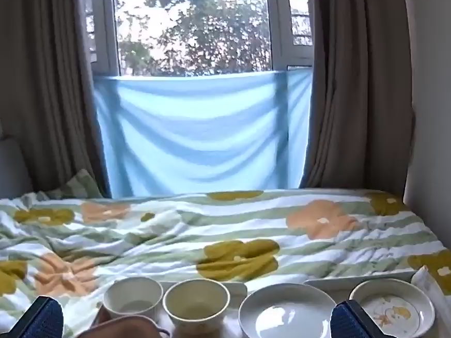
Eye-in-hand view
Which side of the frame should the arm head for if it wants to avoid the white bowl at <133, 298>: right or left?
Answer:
Right
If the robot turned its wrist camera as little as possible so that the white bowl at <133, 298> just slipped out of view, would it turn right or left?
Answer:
Right
